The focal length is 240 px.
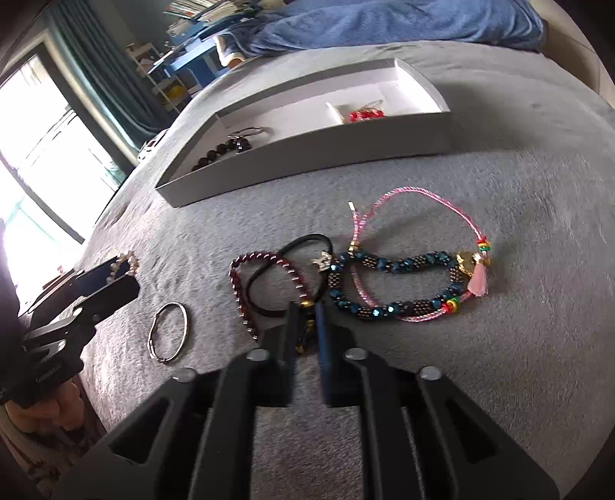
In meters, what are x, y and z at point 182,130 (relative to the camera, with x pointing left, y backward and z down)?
(0.293, -0.458, -0.291)

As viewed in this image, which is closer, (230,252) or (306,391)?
(306,391)

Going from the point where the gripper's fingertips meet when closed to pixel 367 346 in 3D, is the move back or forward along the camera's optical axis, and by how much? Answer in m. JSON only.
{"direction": "back", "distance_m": 0.029}

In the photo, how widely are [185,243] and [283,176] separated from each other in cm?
10.7

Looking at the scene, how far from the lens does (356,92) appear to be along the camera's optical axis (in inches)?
9.82

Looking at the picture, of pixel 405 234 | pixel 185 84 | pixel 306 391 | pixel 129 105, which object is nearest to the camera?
pixel 306 391

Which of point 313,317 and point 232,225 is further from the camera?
point 232,225

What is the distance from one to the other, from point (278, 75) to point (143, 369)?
0.652 metres

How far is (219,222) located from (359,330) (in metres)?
0.146

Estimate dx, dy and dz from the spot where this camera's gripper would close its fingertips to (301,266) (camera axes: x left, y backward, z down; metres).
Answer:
(0.003, -0.009, -0.028)

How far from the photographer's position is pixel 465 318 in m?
0.089

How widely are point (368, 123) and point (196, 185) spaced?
0.165 m

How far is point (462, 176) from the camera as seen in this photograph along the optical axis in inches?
5.22

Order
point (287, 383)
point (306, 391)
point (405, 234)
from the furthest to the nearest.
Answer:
point (405, 234), point (306, 391), point (287, 383)

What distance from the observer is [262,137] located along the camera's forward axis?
261 millimetres

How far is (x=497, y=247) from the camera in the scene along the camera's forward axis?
0.325ft

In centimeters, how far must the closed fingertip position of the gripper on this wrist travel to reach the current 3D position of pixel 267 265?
4.1

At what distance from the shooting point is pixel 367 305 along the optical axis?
0.113m

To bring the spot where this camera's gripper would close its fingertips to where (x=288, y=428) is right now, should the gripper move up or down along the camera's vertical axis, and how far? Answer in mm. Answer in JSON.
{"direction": "down", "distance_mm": 45}

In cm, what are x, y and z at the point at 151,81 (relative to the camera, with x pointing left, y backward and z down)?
(133.5, -132.2, -149.3)

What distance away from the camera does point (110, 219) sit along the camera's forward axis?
1.089 ft

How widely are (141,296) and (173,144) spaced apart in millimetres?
382

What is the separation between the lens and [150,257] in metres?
0.212

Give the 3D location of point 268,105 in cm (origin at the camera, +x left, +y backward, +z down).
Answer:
(5.4, -30.3, -21.9)

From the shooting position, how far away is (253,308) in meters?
0.131

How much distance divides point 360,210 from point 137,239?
0.888 ft

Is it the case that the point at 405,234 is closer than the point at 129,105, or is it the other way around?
the point at 405,234
